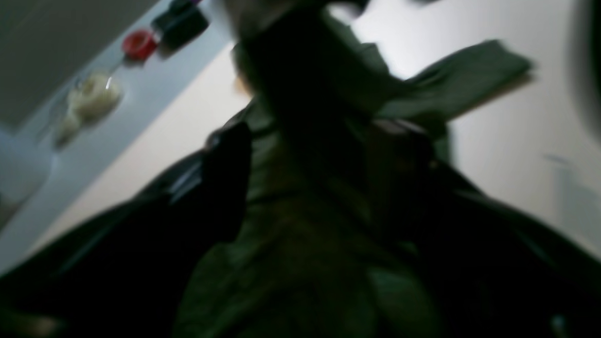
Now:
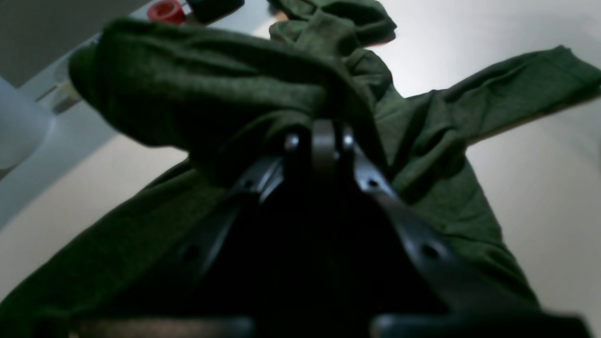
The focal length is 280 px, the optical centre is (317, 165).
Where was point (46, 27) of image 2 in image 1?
[32, 72]
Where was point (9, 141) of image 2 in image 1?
[19, 182]
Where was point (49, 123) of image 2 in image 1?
[51, 162]
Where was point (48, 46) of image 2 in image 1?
[37, 89]
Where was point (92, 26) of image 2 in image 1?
[74, 64]
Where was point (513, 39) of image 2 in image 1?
[448, 36]
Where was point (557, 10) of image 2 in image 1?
[488, 2]
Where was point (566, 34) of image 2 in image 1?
[495, 27]
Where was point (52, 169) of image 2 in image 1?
[61, 202]
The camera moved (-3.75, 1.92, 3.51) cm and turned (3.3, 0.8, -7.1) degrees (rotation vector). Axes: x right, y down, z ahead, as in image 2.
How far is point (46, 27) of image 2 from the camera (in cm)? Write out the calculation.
Match in image 1: (32, 72)
Lens distortion: too large to triangulate
Estimated depth ~ 33.5 cm
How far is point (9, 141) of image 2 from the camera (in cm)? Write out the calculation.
Match in image 1: (19, 182)
Lens distortion: too large to triangulate
Estimated depth ~ 27.3 cm
